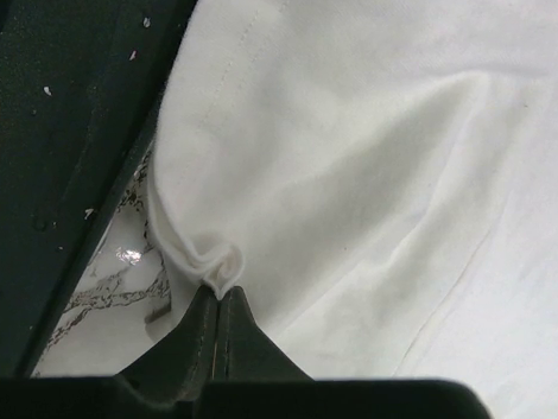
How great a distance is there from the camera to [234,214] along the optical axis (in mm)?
154

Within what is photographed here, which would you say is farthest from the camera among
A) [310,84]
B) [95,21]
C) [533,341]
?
[533,341]

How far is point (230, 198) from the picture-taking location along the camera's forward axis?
0.151 m

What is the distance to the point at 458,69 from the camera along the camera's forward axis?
14.6 cm

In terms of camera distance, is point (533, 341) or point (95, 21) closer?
point (95, 21)

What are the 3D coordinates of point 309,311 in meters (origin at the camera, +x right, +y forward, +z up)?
(0.011, 0.175, -0.039)

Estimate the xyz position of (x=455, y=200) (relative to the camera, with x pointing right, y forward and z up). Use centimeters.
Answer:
(6.1, 16.9, 0.3)

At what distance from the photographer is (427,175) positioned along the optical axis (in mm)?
159

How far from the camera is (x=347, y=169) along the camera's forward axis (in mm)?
156

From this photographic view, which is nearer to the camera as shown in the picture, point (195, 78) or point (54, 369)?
point (195, 78)

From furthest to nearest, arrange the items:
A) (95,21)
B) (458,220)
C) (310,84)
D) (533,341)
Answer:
(533,341), (458,220), (310,84), (95,21)

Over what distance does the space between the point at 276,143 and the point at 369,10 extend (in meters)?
0.045

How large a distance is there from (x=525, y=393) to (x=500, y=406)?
0.044 ft

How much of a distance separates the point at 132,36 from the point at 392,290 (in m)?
0.126

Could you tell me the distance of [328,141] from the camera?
0.150m

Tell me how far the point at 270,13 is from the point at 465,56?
6.0 cm

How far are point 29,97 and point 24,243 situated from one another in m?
0.045

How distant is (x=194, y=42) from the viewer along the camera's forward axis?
125 mm

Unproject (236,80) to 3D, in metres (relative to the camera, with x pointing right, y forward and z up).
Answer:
(-0.012, 0.135, 0.037)

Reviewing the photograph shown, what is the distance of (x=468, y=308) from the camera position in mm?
194

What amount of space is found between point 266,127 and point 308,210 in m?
0.033

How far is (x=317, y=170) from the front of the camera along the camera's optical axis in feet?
0.505

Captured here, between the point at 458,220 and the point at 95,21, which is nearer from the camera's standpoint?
the point at 95,21
